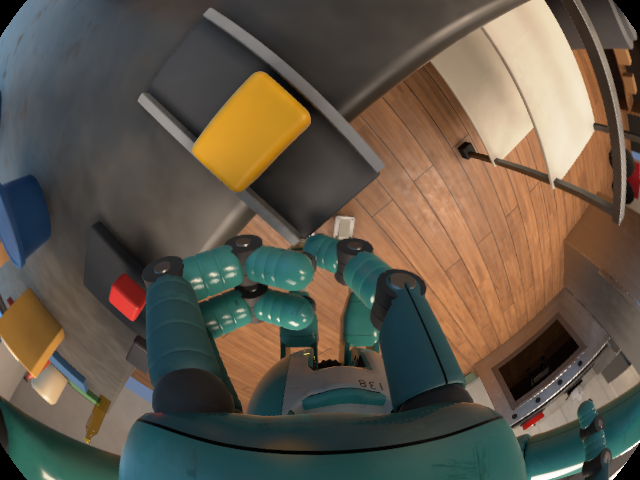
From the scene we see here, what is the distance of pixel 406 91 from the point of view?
0.842m

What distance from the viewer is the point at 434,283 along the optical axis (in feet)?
4.397

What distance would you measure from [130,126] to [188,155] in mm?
57

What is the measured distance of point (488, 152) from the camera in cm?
71.5

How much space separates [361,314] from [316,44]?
0.645m

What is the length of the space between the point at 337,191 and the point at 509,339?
2.946 m

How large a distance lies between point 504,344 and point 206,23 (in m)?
3.050

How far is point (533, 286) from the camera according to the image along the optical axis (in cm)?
144.6

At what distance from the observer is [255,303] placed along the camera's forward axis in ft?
0.309

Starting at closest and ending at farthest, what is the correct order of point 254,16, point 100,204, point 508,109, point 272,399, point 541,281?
point 254,16 < point 100,204 < point 272,399 < point 508,109 < point 541,281

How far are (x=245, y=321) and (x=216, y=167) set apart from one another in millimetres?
66

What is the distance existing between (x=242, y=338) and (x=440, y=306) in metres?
1.480

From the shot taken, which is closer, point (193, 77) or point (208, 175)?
point (193, 77)

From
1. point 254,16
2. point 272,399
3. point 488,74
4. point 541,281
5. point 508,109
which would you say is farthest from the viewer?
point 541,281

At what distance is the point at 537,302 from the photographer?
1.566 m

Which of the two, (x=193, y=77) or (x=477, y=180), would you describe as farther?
(x=477, y=180)

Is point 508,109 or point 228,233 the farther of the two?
point 508,109

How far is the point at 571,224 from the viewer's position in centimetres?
115.8

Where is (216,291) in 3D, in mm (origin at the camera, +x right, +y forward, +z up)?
(-39, 79, -19)

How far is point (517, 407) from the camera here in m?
1.177

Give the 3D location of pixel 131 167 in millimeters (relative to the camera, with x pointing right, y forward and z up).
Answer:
(-135, 118, 52)

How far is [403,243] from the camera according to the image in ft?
3.936

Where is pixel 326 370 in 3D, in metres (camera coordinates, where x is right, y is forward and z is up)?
(0.011, 0.359, -0.231)
